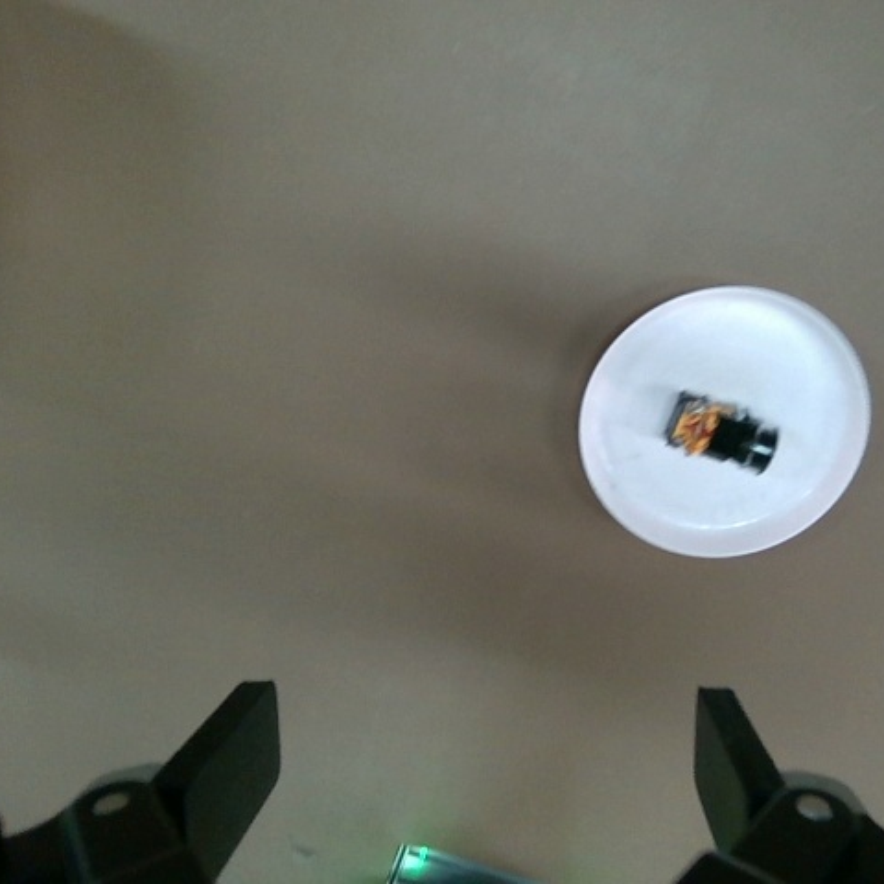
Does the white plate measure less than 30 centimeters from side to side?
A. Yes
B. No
A.
